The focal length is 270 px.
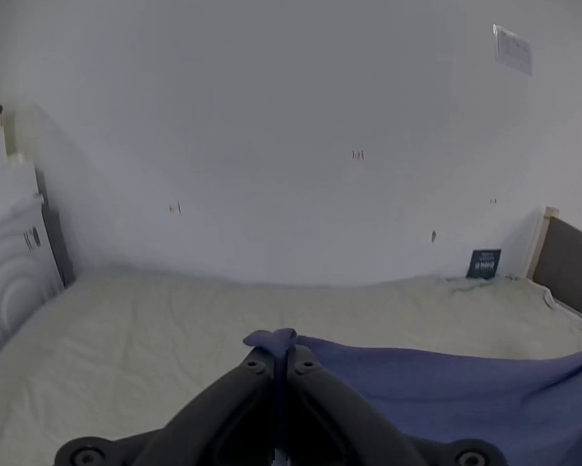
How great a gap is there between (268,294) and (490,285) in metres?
0.910

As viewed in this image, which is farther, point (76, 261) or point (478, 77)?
point (76, 261)

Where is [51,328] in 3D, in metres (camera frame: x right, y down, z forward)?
(-0.750, 0.309, 0.608)

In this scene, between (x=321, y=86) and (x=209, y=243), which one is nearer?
(x=321, y=86)

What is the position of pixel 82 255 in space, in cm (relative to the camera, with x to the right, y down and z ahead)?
(-96.6, 11.2, 102.9)

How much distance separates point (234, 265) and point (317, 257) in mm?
312

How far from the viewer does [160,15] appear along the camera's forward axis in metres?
0.676

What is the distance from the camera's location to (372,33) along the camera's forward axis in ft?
2.349

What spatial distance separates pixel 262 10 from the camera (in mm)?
690

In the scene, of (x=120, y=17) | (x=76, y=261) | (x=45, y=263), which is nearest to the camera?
(x=120, y=17)

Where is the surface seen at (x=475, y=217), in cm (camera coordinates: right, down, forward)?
(75.0, -5.8, 95.4)

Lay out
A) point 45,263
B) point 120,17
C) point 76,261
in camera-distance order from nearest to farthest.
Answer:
point 120,17 < point 45,263 < point 76,261

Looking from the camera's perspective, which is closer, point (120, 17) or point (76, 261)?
point (120, 17)

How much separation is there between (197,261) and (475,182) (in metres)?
1.126

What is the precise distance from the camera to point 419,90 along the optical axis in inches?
30.92

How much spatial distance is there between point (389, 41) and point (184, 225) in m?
0.973

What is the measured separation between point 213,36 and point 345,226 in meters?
0.801

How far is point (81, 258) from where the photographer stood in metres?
1.036

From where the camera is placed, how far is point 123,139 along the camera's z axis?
2.774 ft

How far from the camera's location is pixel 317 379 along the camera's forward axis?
8.2 centimetres

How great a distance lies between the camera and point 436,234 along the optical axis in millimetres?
980

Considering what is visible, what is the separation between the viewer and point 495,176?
0.889m

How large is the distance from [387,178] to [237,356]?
2.416ft
